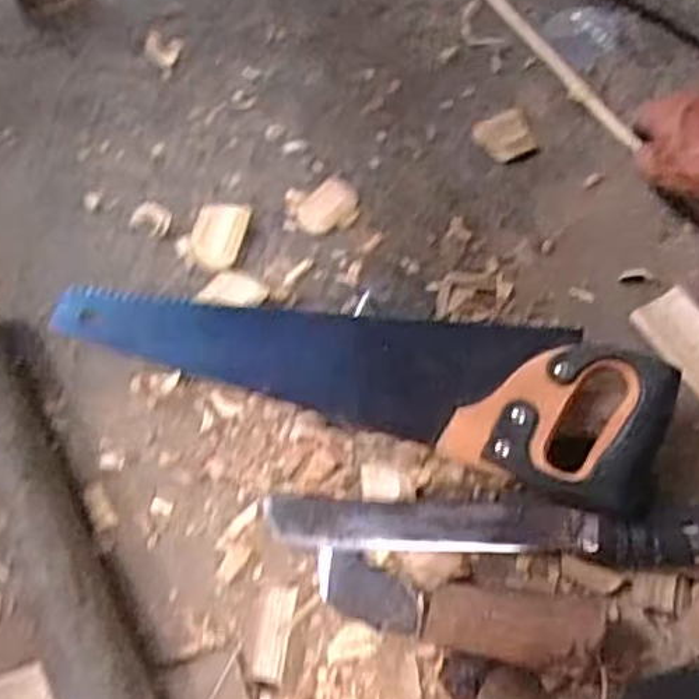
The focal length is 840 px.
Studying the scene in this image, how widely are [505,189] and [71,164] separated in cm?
37.8

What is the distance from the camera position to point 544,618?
533 mm

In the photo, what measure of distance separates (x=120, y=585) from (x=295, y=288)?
26.2 centimetres

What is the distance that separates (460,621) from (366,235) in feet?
1.069

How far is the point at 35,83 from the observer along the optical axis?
2.569ft

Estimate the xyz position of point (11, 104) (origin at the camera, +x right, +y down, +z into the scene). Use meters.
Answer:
(-0.297, -0.216, 0.764)

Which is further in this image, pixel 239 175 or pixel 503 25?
pixel 503 25

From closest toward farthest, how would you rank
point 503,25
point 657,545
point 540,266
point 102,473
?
point 657,545 < point 102,473 < point 540,266 < point 503,25

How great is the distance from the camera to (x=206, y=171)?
0.742 m

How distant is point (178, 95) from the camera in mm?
776

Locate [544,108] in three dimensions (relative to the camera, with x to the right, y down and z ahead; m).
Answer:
(0.178, -0.219, 0.764)

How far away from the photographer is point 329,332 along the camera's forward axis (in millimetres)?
628

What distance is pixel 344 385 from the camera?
0.628 meters

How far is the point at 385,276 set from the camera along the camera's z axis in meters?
0.690

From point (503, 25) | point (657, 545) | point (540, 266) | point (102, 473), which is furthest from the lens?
point (503, 25)

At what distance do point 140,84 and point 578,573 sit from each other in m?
0.571

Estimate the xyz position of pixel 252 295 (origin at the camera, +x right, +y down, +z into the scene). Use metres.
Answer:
(-0.077, -0.042, 0.674)

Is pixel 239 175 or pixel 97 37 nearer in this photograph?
pixel 239 175

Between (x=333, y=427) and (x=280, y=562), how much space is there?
10.7 centimetres

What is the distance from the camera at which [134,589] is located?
0.588 meters

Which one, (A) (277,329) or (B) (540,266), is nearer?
(A) (277,329)

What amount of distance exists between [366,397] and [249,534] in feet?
0.429

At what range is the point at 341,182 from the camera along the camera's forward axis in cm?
72.5
